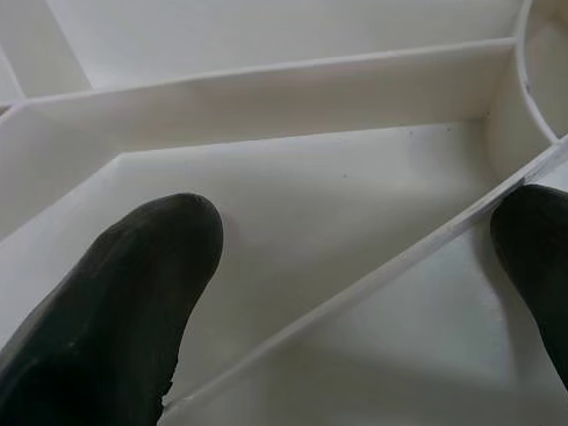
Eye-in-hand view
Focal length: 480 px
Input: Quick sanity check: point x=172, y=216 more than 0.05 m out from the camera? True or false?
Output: True.
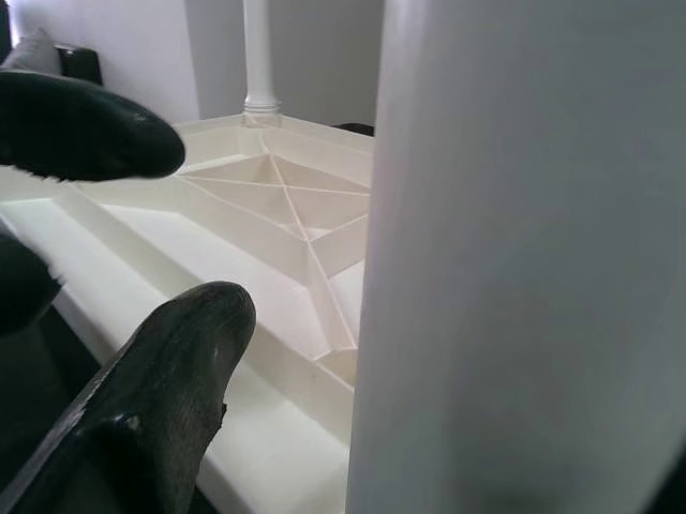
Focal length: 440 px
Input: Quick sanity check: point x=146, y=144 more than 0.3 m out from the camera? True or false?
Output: False.
